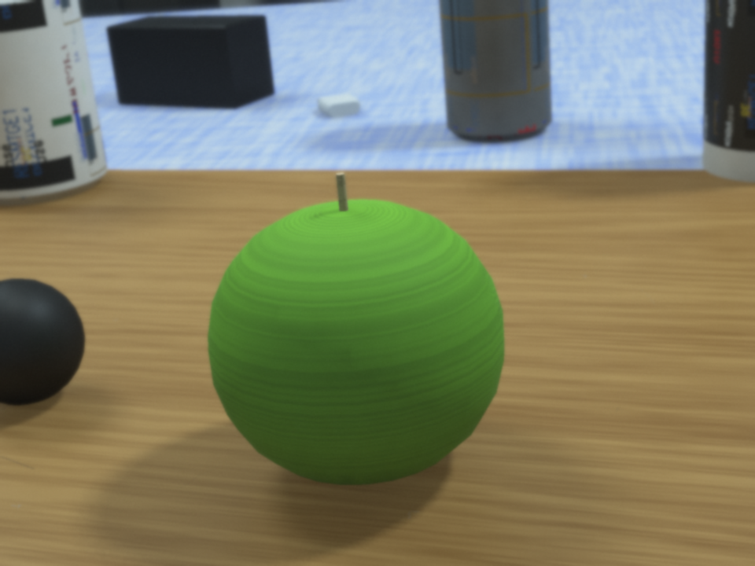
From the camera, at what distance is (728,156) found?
562 mm

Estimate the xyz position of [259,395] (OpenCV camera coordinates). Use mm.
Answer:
(-30, 28, 291)

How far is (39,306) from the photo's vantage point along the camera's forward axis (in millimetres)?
373

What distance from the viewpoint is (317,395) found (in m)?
0.284

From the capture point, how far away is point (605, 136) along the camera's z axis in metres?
0.673

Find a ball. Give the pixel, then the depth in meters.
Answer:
(37, 341), 0.369 meters

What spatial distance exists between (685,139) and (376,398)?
42.1 cm

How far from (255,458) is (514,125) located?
1.237ft

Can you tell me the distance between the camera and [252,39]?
0.842 meters

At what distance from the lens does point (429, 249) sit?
0.296 m

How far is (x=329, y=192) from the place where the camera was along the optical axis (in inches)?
23.77

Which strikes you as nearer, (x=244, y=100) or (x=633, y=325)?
(x=633, y=325)

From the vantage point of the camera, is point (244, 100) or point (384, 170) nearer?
point (384, 170)

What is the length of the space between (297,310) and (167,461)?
0.088 metres

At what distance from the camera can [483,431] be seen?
34.6cm

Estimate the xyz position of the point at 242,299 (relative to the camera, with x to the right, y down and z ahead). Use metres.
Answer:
(-0.035, 0.004, 0.296)

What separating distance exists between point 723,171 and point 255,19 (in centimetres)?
40.4

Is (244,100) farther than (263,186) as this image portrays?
Yes
